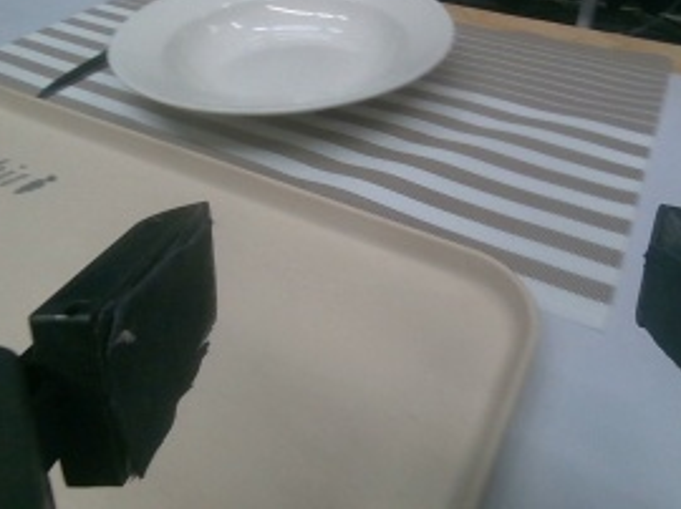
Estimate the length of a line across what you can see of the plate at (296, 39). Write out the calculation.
Physical size ~ 20.7 cm
Opposite edges: (109, 54), (453, 29)
Size in the image = sqrt((453 - 109)**2 + (54 - 29)**2) = 345 px
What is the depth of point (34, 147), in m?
0.305
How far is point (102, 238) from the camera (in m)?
0.250
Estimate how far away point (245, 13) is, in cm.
40.3
